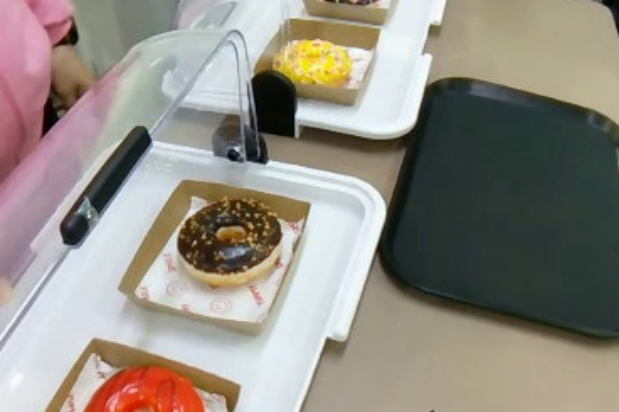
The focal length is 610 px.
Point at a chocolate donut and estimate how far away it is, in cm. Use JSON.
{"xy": [232, 237], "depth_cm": 53.6}
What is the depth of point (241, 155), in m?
0.589
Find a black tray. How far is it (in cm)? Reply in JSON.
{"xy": [512, 212], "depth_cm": 56.3}
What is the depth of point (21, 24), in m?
0.542
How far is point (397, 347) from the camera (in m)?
0.483
